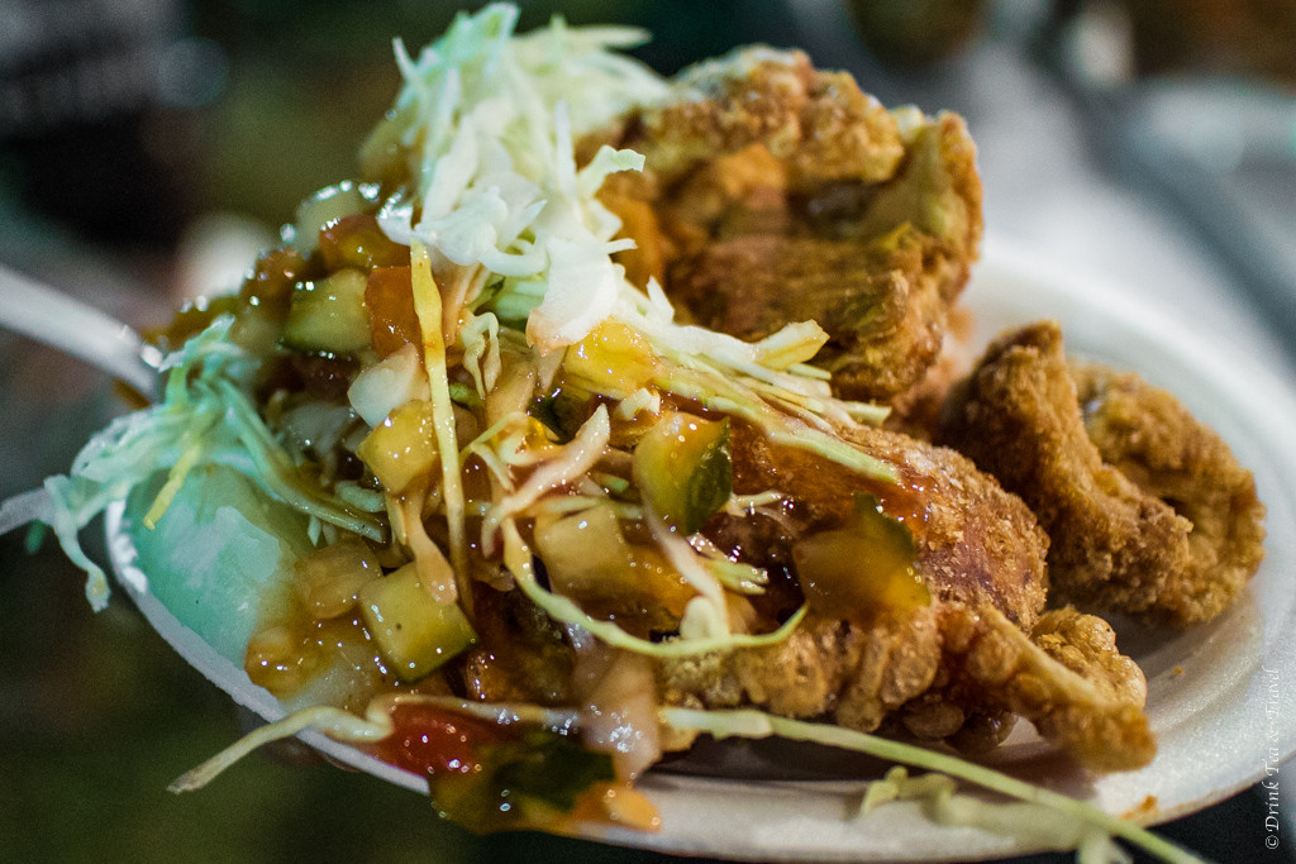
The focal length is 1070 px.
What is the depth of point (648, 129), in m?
0.21
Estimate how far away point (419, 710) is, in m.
0.15
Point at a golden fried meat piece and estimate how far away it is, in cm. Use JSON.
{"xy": [927, 641], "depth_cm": 14.6}
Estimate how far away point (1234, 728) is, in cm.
15.1
